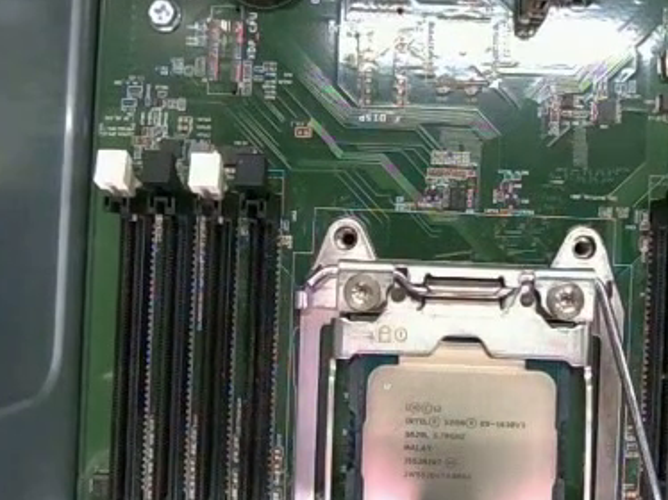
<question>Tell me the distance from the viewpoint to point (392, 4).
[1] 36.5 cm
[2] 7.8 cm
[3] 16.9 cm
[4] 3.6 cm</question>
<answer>[3]</answer>
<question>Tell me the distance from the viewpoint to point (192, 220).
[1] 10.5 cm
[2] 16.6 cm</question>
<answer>[2]</answer>
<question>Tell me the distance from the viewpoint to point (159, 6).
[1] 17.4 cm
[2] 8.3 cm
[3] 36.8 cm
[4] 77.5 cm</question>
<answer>[1]</answer>
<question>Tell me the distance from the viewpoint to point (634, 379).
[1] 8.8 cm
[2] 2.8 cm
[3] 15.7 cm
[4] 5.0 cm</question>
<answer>[3]</answer>
